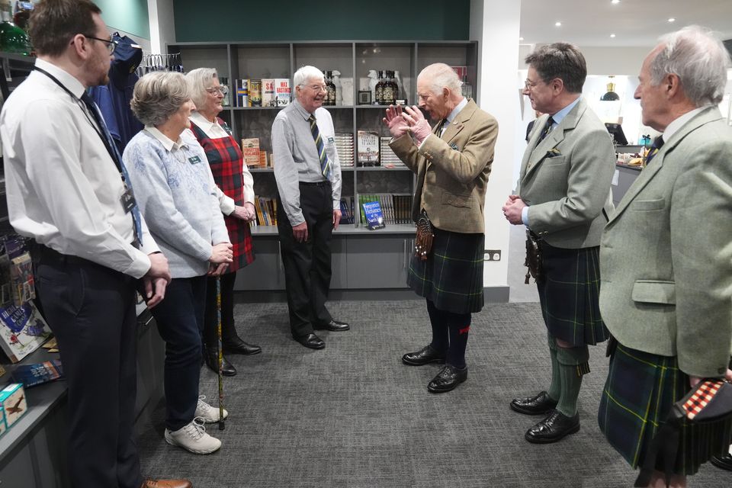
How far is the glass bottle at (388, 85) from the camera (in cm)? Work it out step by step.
Endpoints: (389, 70), (389, 105)
Actual span ≈ 28.3 cm
Span in pixels = 105 - 70 = 35 px
Focal length ≈ 520 px
Depth = focal length * actual span / span in pixels = 520 * 28.3 / 35 = 420.5 cm
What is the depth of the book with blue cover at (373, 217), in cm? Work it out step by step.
Endpoints: (370, 201), (377, 229)
Actual span ≈ 24.1 cm
Span in pixels = sqrt((377 - 370)^2 + (229 - 201)^2) = 29 px
Depth = focal length * actual span / span in pixels = 520 * 24.1 / 29 = 432.1 cm
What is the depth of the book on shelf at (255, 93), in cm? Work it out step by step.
Endpoints: (255, 79), (255, 107)
Actual span ≈ 22.7 cm
Span in pixels = 107 - 79 = 28 px
Depth = focal length * actual span / span in pixels = 520 * 22.7 / 28 = 421.6 cm
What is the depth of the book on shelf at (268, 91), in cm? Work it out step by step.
Endpoints: (267, 78), (268, 107)
Actual span ≈ 23.5 cm
Span in pixels = sqrt((268 - 267)^2 + (107 - 78)^2) = 29 px
Depth = focal length * actual span / span in pixels = 520 * 23.5 / 29 = 421.4 cm
